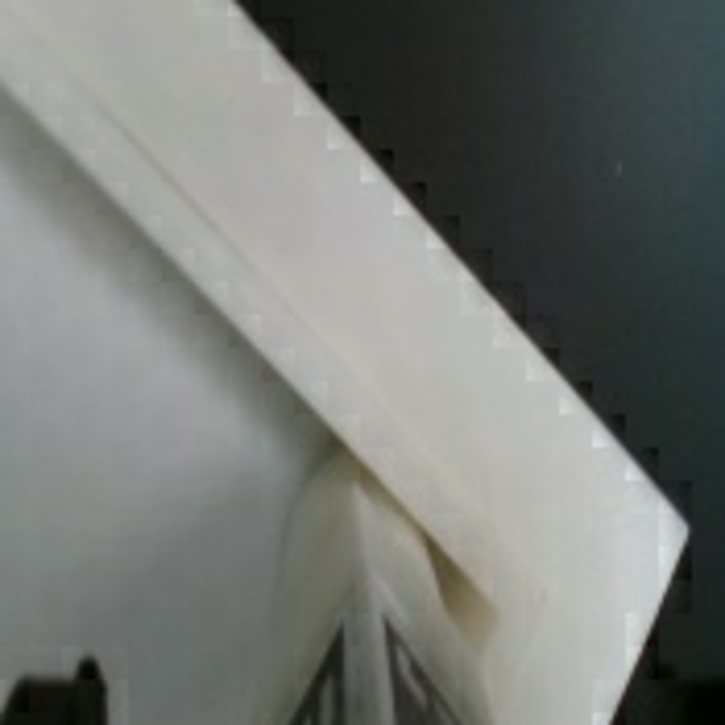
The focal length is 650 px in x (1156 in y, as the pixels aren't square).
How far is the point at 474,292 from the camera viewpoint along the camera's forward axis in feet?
0.38

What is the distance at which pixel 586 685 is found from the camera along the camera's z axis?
0.417 feet

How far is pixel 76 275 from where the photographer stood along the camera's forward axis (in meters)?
0.14

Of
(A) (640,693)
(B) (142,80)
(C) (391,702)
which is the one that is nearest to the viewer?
(C) (391,702)

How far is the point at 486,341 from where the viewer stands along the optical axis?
0.387 feet

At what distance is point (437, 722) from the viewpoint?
0.299 ft

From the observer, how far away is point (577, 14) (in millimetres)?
140

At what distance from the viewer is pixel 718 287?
0.492ft

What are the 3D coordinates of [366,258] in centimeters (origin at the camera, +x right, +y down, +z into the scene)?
(0.1, -1.0, 11.4)

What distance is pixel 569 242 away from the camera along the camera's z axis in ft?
0.48

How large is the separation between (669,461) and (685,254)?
0.03 metres

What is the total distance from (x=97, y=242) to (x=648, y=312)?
0.12m

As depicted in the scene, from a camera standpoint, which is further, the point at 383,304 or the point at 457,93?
the point at 457,93

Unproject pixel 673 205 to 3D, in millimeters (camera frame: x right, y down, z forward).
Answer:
(68, -19, 147)

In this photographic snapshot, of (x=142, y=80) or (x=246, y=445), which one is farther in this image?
(x=246, y=445)

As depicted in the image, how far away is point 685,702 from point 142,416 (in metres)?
0.11

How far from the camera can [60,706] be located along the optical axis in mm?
74

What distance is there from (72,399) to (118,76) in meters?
0.05

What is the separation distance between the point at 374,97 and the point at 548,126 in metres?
0.04

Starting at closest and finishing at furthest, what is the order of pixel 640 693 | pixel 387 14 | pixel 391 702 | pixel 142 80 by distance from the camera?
pixel 391 702 → pixel 142 80 → pixel 387 14 → pixel 640 693

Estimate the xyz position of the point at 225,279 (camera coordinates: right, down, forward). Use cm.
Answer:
(-2.4, -0.8, 11.3)

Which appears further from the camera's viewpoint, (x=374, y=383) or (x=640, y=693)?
(x=640, y=693)

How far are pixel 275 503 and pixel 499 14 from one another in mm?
76
